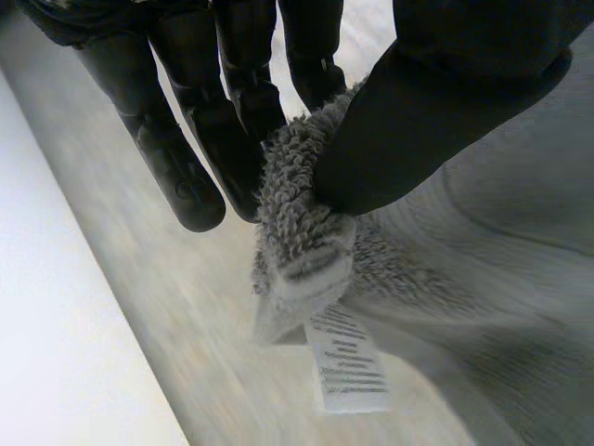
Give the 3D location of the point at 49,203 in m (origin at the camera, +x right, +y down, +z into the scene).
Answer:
(-0.487, -0.045, 0.709)

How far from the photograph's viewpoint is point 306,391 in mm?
517

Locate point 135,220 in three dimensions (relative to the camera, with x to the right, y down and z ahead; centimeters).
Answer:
(-30.9, -1.0, 69.0)

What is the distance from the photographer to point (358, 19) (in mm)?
585

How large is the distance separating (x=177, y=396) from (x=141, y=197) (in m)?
0.368

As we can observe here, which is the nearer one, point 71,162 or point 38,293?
point 38,293

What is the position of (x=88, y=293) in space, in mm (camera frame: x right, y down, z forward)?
(-359, 115, 621)

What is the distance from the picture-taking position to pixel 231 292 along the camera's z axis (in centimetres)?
59.4

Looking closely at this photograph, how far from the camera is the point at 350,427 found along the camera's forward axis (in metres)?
0.488

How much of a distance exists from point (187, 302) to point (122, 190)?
283mm

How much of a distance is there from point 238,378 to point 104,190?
0.466 m

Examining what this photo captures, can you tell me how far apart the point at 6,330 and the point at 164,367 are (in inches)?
8.63

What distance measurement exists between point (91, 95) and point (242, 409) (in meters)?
0.758

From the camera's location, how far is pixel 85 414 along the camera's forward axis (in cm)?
47.5

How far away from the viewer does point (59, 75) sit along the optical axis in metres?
0.883

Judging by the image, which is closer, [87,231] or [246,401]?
[246,401]

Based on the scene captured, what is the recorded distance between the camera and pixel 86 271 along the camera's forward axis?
65.2cm

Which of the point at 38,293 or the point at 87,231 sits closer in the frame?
the point at 38,293

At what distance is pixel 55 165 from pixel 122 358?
474 mm

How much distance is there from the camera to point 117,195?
0.720 meters

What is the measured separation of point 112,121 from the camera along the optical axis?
2.592 feet
